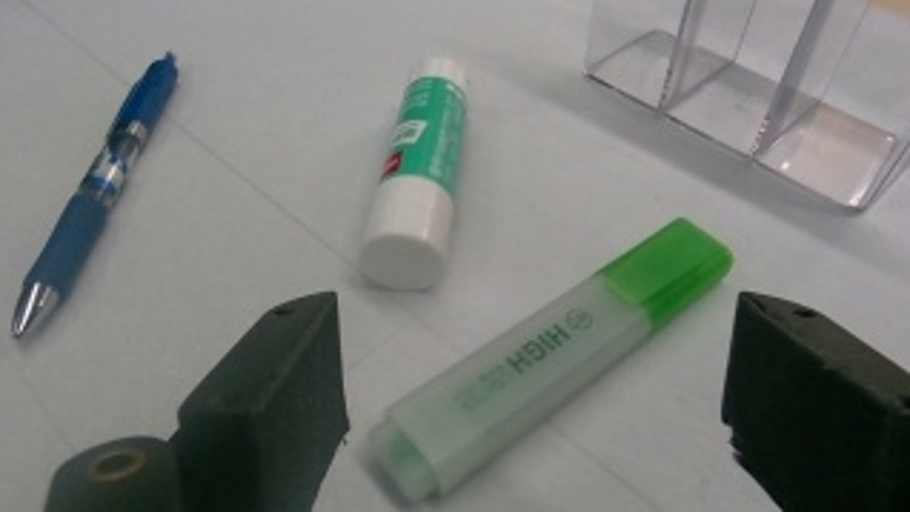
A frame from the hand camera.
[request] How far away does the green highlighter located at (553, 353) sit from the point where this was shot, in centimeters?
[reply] Around 16.4 centimeters.
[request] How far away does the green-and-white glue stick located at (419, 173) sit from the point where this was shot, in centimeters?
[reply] Around 19.2 centimeters.
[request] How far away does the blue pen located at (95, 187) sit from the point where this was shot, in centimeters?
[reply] Around 21.1 centimeters.
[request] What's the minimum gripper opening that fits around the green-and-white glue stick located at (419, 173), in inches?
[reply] My estimate is 0.9 inches.
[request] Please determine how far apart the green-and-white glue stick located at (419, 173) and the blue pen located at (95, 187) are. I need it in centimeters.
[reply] Straight line: 11.4 centimeters.
